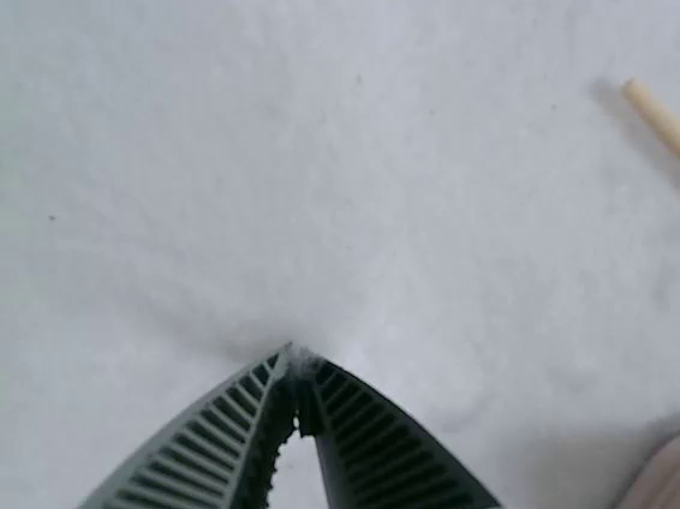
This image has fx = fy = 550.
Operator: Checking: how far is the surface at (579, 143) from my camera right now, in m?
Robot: approx. 0.129m
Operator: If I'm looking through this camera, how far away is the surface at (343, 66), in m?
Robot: approx. 0.119m
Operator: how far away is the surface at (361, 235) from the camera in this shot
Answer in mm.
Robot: approx. 132mm
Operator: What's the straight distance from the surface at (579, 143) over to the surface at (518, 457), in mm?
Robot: approx. 89mm
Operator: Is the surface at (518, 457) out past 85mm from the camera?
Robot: yes
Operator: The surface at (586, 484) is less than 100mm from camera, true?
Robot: no
